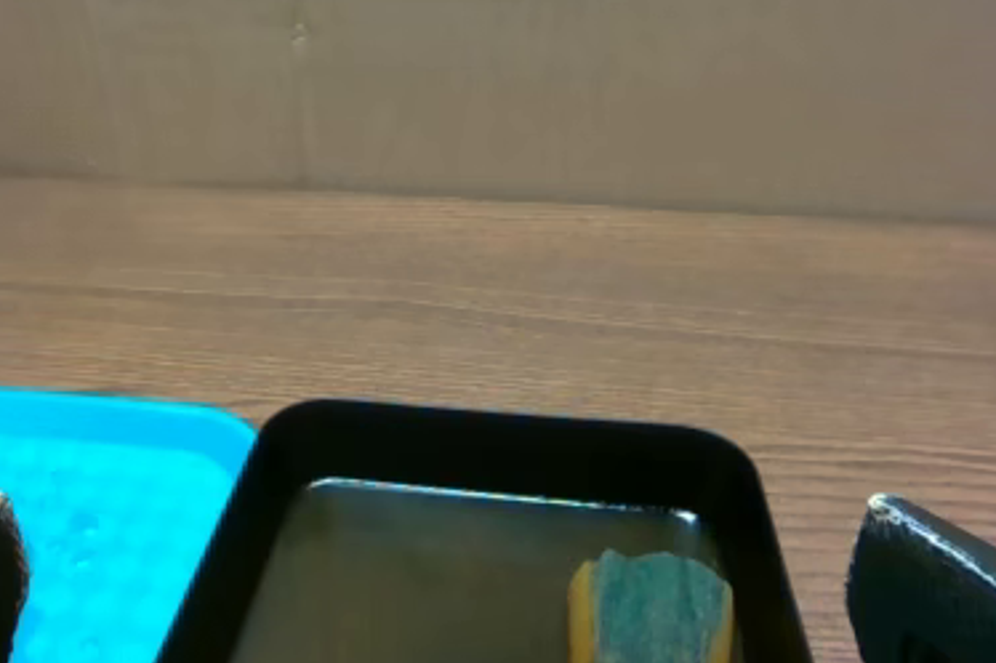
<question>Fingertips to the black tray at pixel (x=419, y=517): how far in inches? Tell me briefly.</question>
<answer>Close to 10.5 inches.</answer>
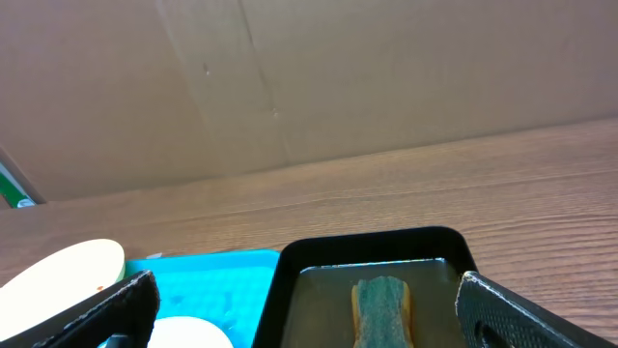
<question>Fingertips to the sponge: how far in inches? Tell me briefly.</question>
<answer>Close to 8.3 inches.</answer>
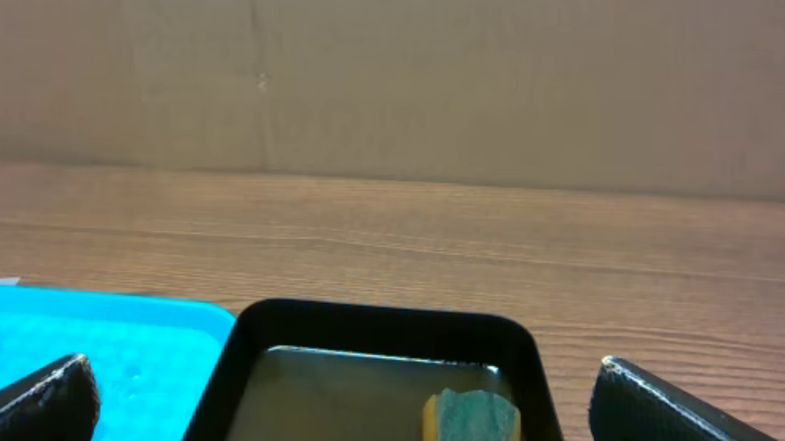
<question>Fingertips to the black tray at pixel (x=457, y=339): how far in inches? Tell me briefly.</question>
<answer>Close to 10.6 inches.</answer>
